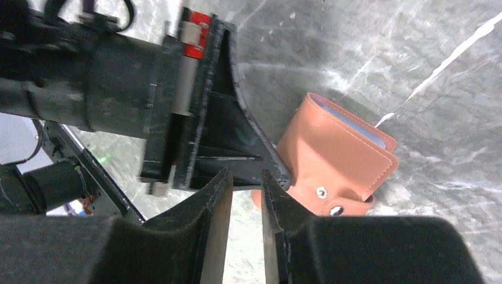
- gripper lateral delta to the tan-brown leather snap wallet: right 2.4 inches
